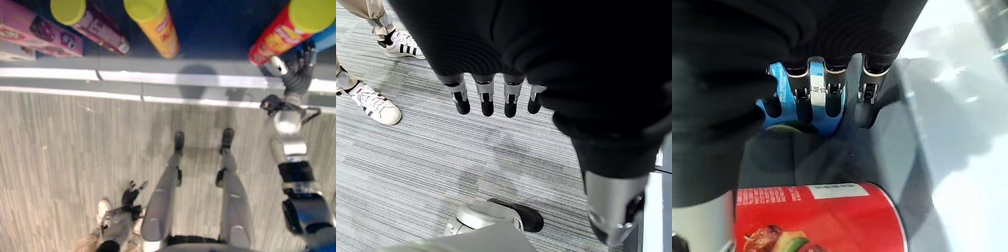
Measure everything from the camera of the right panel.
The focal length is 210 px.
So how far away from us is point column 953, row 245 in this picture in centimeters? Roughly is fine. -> Close to 10 cm.
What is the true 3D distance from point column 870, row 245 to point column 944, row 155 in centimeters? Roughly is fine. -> They're about 6 cm apart.
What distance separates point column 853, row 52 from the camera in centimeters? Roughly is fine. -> 8 cm from the camera.
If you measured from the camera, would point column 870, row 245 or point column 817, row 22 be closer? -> point column 817, row 22
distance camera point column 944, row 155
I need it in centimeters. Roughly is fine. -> 10 cm from the camera.
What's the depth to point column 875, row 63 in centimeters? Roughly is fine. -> Depth: 11 cm.
